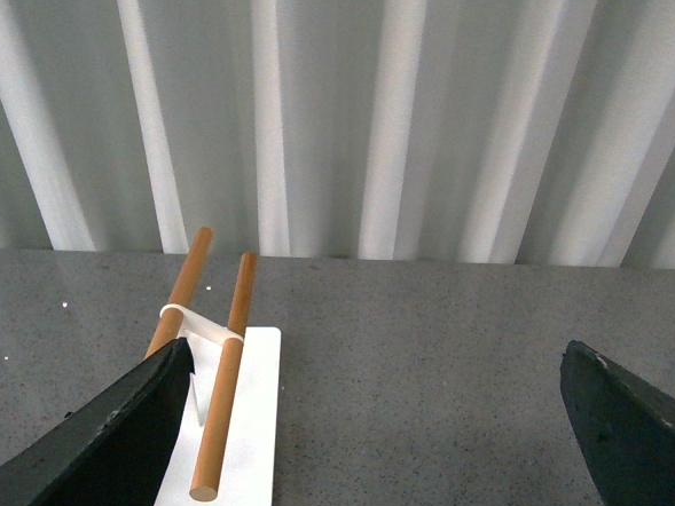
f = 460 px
Estimate, in the real 3D scene, the distance from the two-bar wooden rack located at [222, 372] to the surface at [251, 131].
Answer:
37.3 centimeters
How far is it from the desktop located at [422, 370] over to the surface at [49, 244]?
Answer:
58.3 centimeters
The two-bar wooden rack located at [222, 372] — depth?
Answer:
30.3 centimeters
Estimate the distance that separates the surface at [118, 158] and the surface at [122, 119].
Answer:
5.8 centimeters
Which sits closer to the camera, the desktop located at [422, 370] or the surface at [118, 158], in this frame?
Answer:
The desktop located at [422, 370]
Checking: how far is the surface at [320, 436] from my camera right now?
Answer:
40.2 centimeters
